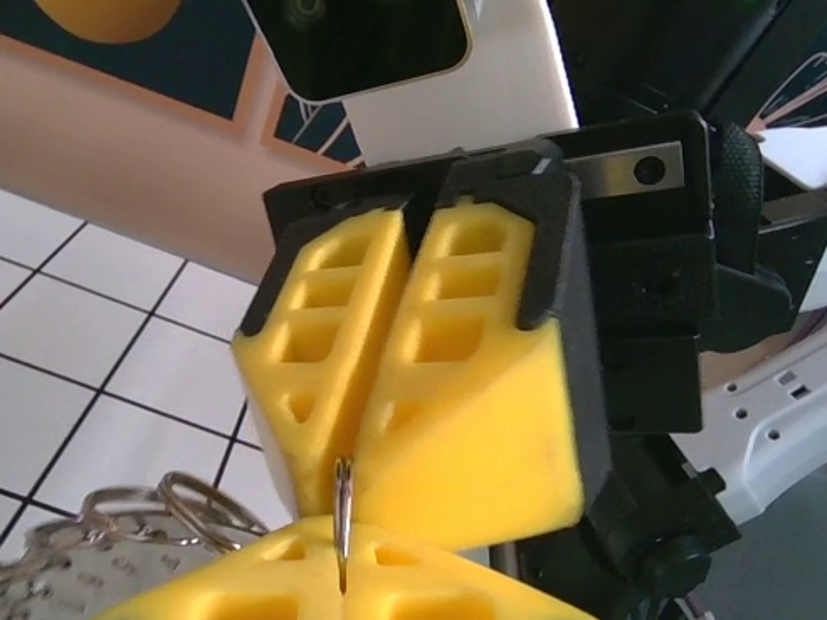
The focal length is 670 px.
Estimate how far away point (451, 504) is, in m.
0.093
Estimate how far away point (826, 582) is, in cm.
52.9
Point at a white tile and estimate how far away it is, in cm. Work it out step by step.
Pixel: (57, 326)
Edges: (4, 307), (122, 351)
Size in pixels = sqrt((122 - 4)^2 + (351 - 307)^2) = 126 px
Physical size ≈ 9.5 cm
Distance = focal length * physical size / size in pixels = 670 * 9.5 / 126 = 50.5 cm
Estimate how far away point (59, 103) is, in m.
0.648
